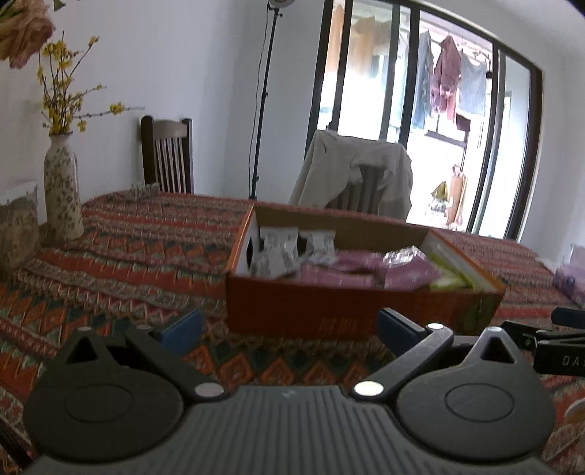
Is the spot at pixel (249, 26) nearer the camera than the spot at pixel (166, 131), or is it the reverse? The spot at pixel (166, 131).
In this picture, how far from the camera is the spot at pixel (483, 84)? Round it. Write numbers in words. Eighty-five inches.
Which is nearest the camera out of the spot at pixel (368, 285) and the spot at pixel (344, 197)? The spot at pixel (368, 285).
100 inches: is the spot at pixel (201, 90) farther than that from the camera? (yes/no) No.
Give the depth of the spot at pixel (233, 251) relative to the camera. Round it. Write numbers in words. Eleven inches.
